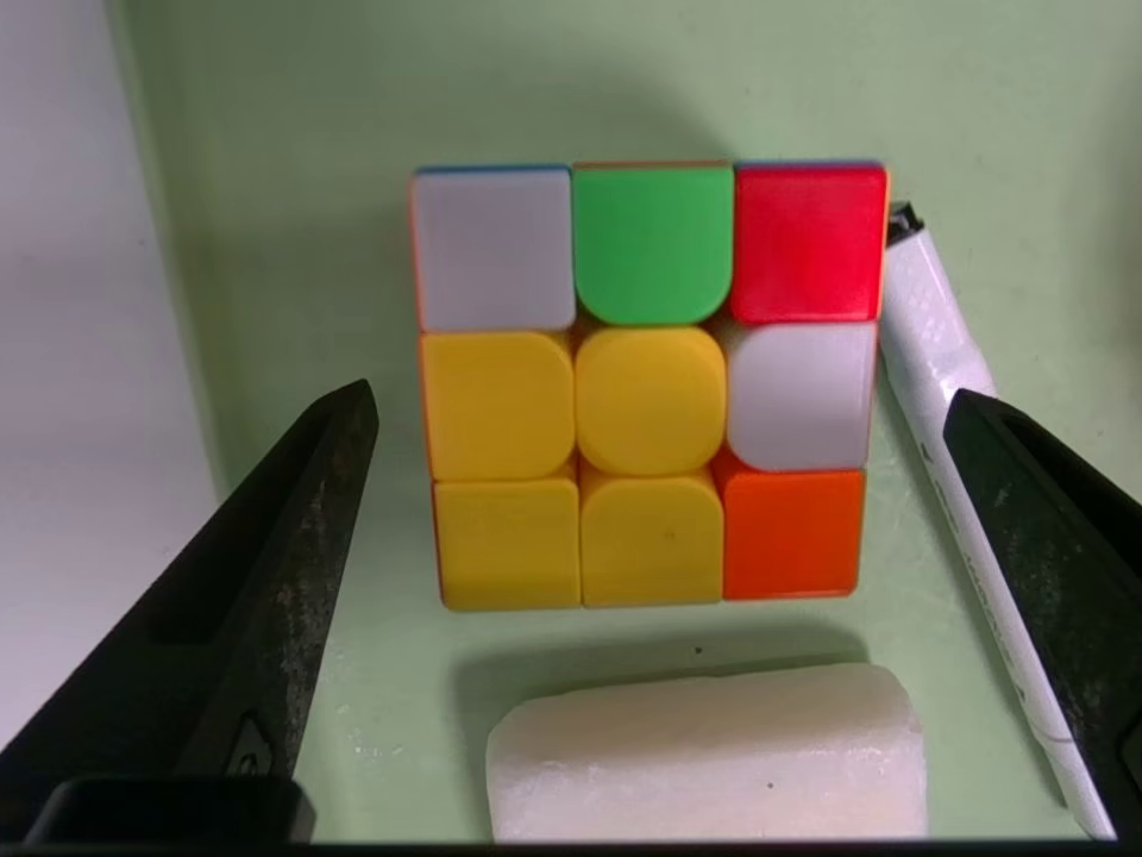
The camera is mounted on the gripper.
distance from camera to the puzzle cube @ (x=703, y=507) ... 0.098 m.
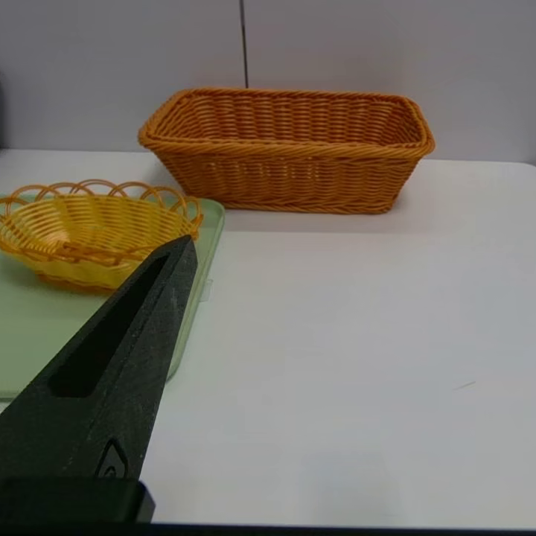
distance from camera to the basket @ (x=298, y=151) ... 0.451 m.
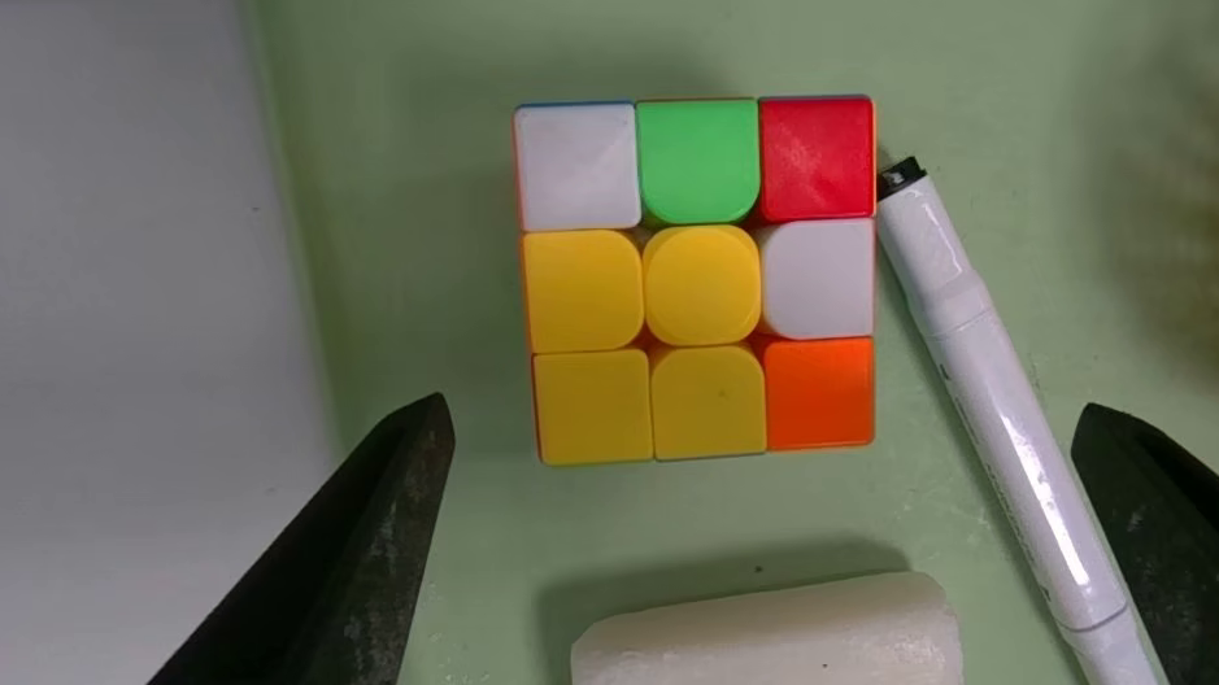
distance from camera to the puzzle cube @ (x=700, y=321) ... 0.132 m.
